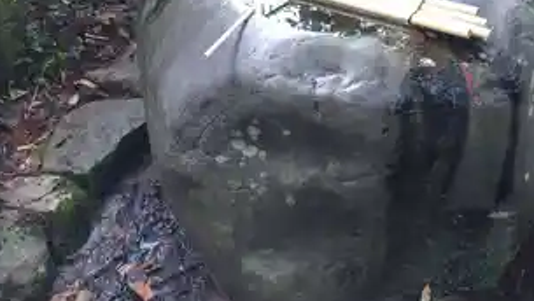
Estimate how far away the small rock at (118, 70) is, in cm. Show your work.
Endpoints: (84, 77), (139, 77)
True size ≈ 24.6 cm
Apparent size = 139 - 84 = 55 px
Focal length ≈ 900 px
Distance from the camera = focal length * true size / apparent size = 900 * 24.6 / 55 = 402.5 cm
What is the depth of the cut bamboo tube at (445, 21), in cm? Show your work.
Endpoints: (411, 17), (490, 31)
True size ≈ 23.7 cm
Apparent size = sqrt((490 - 411)^2 + (31 - 17)^2) = 80 px
Distance from the camera = focal length * true size / apparent size = 900 * 23.7 / 80 = 266.6 cm
